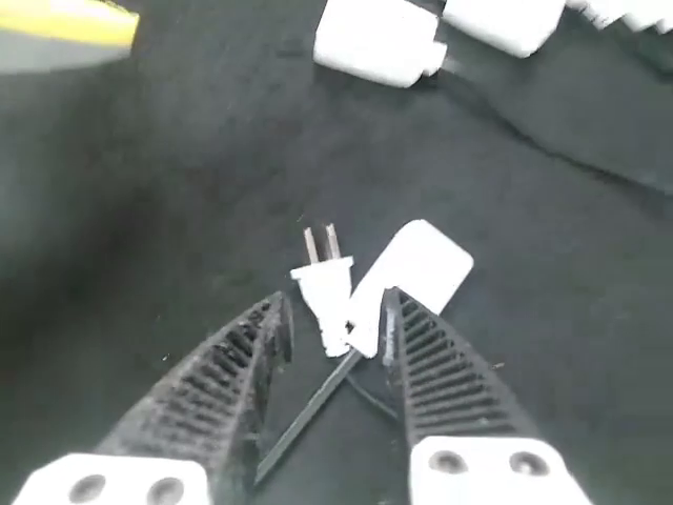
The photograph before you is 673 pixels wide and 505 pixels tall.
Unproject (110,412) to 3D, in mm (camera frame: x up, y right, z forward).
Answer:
(-64, -84, 183)

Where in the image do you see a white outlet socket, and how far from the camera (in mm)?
(420, 268), 206 mm

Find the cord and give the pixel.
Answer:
[306, 416]

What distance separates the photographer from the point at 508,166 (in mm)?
227

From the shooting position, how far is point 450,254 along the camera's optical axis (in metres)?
0.21

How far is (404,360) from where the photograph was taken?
10.4cm

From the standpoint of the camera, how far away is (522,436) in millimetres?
83

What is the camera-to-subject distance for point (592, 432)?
20.4 centimetres

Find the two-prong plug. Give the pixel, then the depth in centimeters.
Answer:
[328,296], 20.0 centimeters

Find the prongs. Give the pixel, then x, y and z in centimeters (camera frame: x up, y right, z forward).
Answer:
[333, 244], at (0.0, 0.1, 20.5)

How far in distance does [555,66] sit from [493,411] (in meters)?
0.21

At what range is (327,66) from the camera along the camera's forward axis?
22.6cm

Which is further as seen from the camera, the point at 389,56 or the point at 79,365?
the point at 389,56

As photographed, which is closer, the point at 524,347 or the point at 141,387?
the point at 141,387

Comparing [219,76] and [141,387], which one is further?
[219,76]

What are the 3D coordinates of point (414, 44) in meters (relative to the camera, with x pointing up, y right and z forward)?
(0.089, 0.037, 0.212)

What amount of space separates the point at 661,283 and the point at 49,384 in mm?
267

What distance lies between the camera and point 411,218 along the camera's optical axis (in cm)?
21.5

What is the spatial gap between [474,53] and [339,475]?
0.20 metres

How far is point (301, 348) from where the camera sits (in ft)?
0.65

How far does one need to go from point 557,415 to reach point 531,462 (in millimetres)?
147
